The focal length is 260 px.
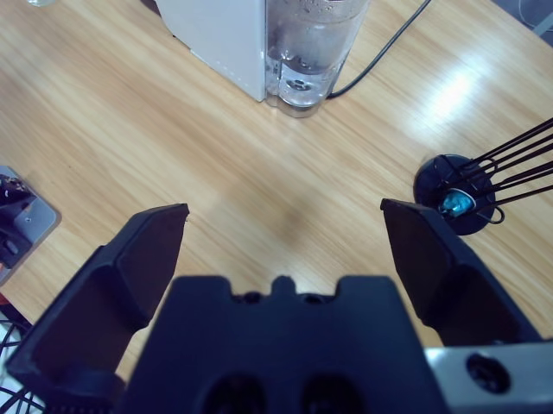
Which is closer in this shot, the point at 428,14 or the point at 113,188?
the point at 113,188

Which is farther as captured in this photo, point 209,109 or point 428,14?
point 428,14

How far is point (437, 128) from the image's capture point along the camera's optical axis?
1.196 ft

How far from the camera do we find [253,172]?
0.33 metres

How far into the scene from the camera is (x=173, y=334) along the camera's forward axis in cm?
4.8

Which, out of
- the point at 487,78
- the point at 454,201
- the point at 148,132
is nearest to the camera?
the point at 454,201

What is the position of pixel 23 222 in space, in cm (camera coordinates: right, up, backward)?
(-30.1, -0.5, -29.0)

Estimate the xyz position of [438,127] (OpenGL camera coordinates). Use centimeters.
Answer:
(22.1, 13.1, -36.5)

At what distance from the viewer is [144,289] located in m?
0.09

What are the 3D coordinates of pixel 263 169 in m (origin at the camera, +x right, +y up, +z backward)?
(-0.026, 0.064, -0.334)

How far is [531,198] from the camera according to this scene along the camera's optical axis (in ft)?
1.17

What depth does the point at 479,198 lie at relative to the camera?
0.33 metres

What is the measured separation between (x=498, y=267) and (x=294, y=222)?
277 millimetres

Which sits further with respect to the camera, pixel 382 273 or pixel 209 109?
pixel 209 109

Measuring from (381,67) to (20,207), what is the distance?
50.2 centimetres

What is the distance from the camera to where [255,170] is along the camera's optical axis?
0.33 meters

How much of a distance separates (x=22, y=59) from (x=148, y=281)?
47.2 cm

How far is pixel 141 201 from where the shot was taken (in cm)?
31.5

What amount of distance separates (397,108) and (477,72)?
0.15 m

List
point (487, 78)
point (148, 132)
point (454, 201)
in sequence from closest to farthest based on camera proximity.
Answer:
point (454, 201), point (148, 132), point (487, 78)

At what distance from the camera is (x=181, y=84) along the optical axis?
0.35m

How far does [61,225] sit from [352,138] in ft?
1.25

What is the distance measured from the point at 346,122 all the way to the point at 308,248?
184 millimetres
